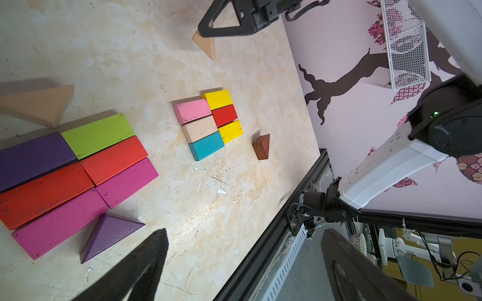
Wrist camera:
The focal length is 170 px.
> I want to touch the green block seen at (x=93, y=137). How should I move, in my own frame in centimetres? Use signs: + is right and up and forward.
(-16.5, 1.1, 10.7)
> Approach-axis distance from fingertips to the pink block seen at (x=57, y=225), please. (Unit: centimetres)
4.7
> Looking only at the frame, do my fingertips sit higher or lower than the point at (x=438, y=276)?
Higher.
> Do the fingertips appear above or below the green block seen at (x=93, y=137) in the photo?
Below.
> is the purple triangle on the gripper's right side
Nope.
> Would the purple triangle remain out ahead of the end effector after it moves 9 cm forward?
Nope.
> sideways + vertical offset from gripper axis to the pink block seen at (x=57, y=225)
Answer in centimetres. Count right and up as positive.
(-17.4, -4.7)
